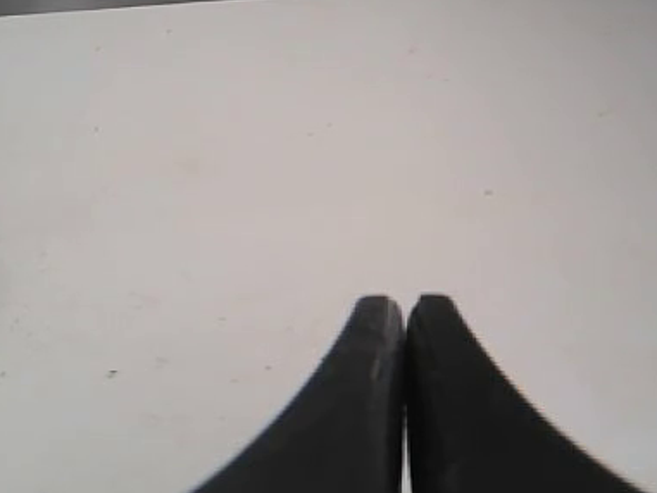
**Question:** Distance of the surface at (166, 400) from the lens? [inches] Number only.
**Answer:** 13.9

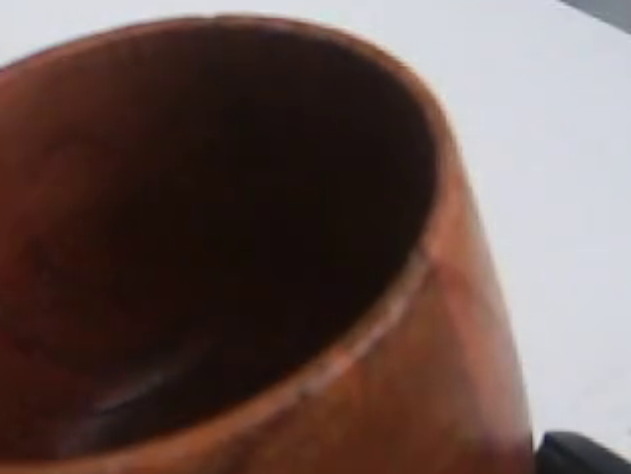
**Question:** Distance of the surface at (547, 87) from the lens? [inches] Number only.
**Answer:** 16.6

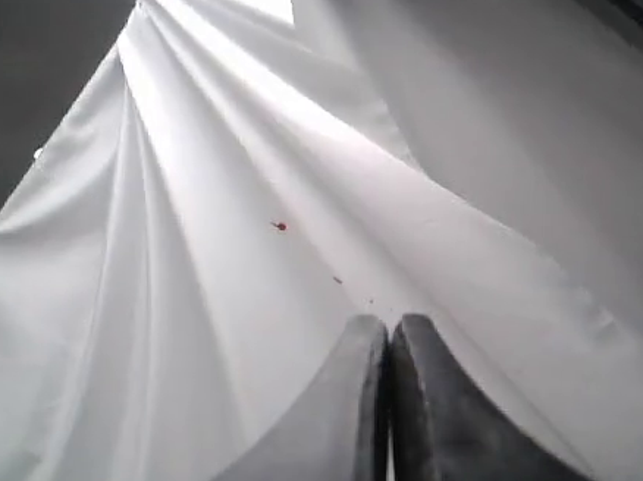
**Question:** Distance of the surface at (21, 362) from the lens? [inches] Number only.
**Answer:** 40.8

